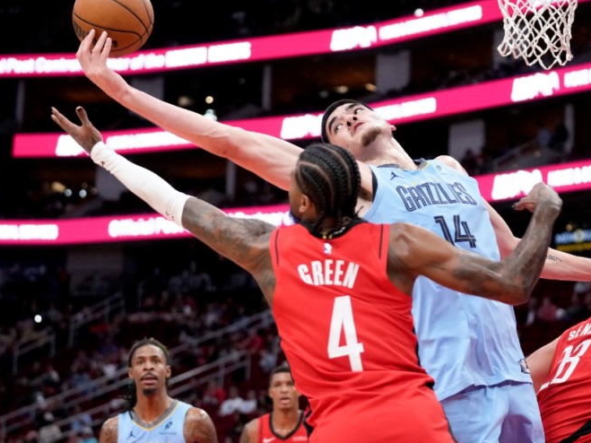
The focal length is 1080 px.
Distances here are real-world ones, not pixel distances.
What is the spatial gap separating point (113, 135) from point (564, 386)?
2523 centimetres

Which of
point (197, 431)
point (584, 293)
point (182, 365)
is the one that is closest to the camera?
point (197, 431)

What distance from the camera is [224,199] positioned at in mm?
28795

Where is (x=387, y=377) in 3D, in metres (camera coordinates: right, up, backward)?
(0.27, -0.46, -3.18)

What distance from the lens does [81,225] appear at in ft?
95.4

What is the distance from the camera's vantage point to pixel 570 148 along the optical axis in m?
24.3

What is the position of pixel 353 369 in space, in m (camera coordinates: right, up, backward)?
(0.17, -0.44, -3.21)

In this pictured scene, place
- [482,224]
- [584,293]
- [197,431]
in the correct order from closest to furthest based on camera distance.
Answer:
[482,224], [197,431], [584,293]

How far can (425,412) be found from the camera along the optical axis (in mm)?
3141

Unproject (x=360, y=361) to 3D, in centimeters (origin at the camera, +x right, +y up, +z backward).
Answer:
(19, -42, -320)

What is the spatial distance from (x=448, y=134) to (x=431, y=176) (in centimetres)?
2372

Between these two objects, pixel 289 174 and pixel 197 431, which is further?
pixel 197 431

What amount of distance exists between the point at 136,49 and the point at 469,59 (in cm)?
2462

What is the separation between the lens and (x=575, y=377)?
462 cm

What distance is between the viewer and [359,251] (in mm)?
3259

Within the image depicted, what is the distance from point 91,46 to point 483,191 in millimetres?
19460

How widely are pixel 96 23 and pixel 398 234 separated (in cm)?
237

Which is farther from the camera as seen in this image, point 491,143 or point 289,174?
point 491,143

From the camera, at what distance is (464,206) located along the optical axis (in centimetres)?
402

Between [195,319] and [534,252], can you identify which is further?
[195,319]

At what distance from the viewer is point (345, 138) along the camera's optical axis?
4307 mm

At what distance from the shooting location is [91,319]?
2758 centimetres

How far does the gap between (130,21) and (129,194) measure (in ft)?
83.6
